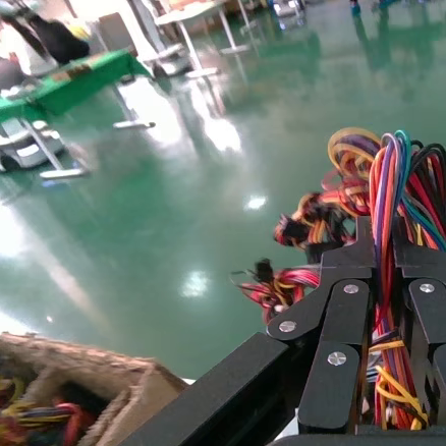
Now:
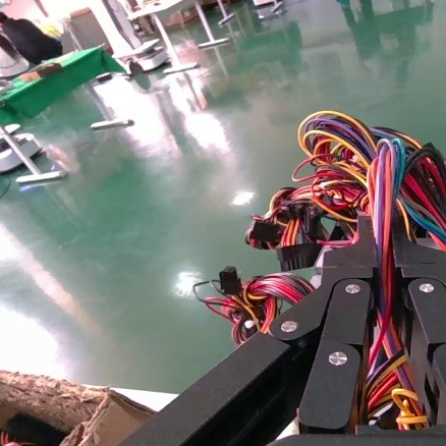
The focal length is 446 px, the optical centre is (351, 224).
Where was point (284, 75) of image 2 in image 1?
[302, 85]
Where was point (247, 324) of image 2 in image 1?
[278, 308]
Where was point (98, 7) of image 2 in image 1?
[126, 12]
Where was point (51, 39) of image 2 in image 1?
[79, 40]
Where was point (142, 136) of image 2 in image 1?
[161, 138]
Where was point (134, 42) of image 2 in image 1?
[159, 46]
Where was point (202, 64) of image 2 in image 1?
[222, 70]
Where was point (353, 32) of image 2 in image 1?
[372, 44]
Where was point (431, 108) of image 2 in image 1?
[445, 122]
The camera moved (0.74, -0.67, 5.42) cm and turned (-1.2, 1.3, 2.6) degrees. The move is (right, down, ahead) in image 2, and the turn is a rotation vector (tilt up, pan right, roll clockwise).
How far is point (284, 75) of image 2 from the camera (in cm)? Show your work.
Same point in image 1: (302, 85)
Lens distortion: small
Without the rotation = (302, 85) rotated by (1.2, -1.3, -2.6) degrees = (285, 77)
Parallax in y = 77 - 75 = 2 px, too small to triangulate
Depth ~ 398.4 cm
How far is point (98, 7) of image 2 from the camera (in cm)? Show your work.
Same point in image 1: (126, 12)
Lens distortion: small
Without the rotation = (126, 12) rotated by (1.2, -1.3, -2.6) degrees = (101, 9)
Parallax in x = 101 - 98 = 3 px, too small to triangulate
Depth ~ 527.4 cm
